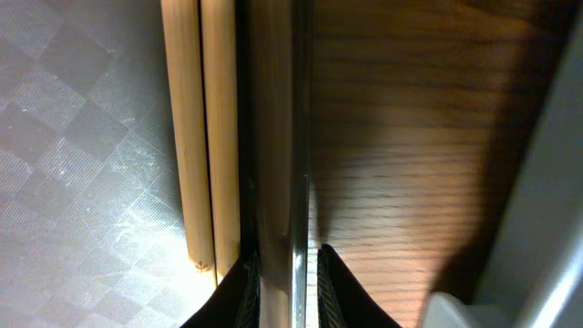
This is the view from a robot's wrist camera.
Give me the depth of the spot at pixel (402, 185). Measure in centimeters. Approx. 9.4 centimeters.
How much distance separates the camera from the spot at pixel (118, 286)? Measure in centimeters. Approx. 9.8 centimeters.
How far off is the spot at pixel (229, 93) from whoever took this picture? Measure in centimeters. Approx. 7.3 centimeters.
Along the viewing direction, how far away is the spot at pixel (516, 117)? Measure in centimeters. Approx. 8.9 centimeters.
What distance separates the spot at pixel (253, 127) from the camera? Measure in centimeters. Approx. 8.3 centimeters.
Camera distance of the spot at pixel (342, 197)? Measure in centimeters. Approx. 9.3 centimeters.
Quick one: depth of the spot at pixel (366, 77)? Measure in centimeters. Approx. 8.0 centimeters.
